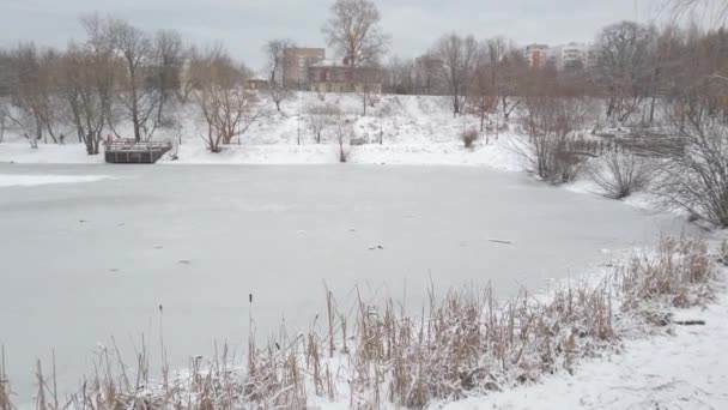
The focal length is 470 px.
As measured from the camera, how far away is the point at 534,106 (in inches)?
653

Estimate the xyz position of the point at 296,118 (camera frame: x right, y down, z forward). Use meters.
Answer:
(-4.64, -5.95, 32.50)

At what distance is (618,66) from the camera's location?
33.5 meters

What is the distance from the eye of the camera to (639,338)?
12.9ft

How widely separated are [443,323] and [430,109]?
3471 cm

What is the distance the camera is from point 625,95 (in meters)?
29.8

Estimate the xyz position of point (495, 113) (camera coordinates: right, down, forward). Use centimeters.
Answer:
(984, -688, 3559)

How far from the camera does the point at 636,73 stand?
1025 inches

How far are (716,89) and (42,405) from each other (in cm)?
989

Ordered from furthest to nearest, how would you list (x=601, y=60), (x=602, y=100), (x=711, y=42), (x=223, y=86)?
(x=601, y=60)
(x=602, y=100)
(x=223, y=86)
(x=711, y=42)

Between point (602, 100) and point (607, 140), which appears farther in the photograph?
point (602, 100)

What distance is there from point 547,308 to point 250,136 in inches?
1073

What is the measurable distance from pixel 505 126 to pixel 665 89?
20.7m

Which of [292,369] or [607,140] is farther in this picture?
[607,140]

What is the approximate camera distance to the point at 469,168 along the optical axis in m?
21.5

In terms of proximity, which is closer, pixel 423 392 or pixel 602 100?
pixel 423 392

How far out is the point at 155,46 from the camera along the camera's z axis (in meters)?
33.9

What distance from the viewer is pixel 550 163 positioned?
54.0 feet

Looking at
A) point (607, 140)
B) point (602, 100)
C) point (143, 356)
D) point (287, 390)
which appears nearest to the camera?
point (287, 390)

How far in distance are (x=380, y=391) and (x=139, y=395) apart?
5.10ft

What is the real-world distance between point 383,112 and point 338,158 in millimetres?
12073

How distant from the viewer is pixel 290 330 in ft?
15.3

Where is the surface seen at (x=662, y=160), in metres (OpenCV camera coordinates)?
(5.95, -0.89, 9.44)
